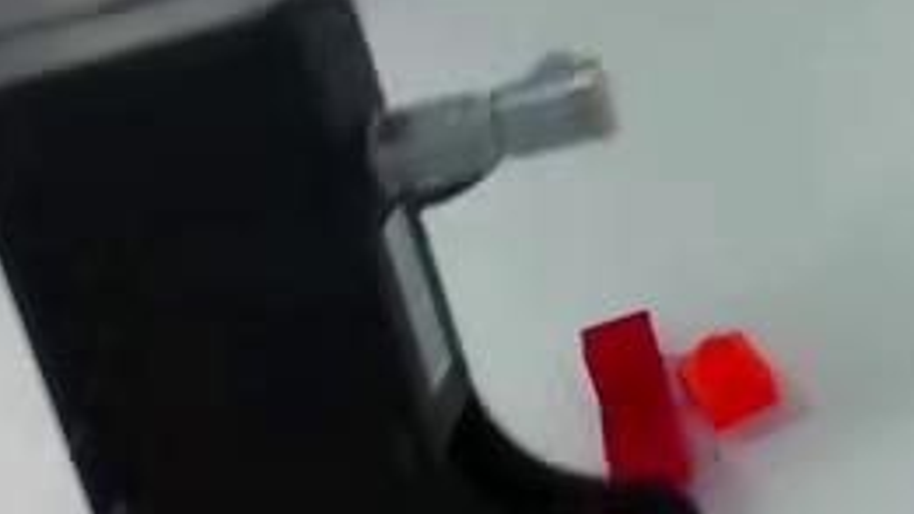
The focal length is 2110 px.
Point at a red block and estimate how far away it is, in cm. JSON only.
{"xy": [730, 382], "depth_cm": 42.4}
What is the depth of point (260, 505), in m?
0.225
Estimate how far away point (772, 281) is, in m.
0.457
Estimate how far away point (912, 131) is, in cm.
48.4
